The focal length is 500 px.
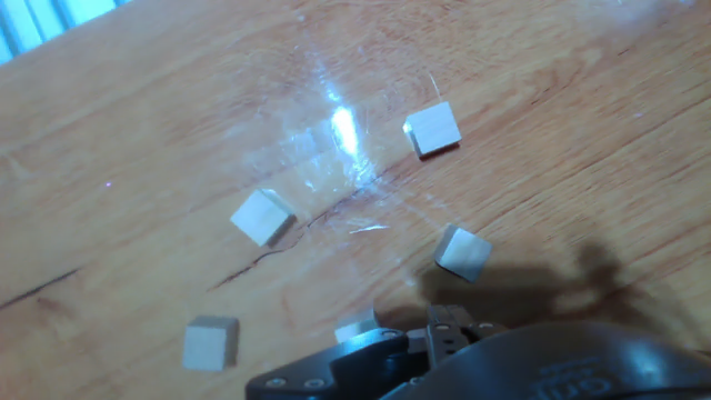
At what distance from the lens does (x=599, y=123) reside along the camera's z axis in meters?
0.379

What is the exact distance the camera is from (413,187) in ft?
1.253

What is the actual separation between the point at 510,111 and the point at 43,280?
380 millimetres

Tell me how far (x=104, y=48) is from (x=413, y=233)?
0.903ft

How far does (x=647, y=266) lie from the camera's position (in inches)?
14.91

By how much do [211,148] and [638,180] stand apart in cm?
32.3

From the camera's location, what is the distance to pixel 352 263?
0.384 metres

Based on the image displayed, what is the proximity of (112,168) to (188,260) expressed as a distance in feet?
0.299

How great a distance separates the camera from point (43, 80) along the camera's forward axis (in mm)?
387

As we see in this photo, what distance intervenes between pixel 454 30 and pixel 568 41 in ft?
0.279

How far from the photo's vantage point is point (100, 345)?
38.8cm

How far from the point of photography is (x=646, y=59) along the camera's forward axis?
377 millimetres

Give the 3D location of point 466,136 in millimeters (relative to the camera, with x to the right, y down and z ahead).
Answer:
(78, -50, 381)

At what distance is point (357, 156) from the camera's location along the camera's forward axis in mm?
383

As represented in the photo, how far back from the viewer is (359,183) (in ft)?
1.256

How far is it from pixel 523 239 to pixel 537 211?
0.023 metres

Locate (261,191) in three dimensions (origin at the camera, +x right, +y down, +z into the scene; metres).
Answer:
(-0.072, -0.007, 0.360)

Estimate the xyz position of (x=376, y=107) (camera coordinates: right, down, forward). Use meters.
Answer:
(0.010, -0.072, 0.382)
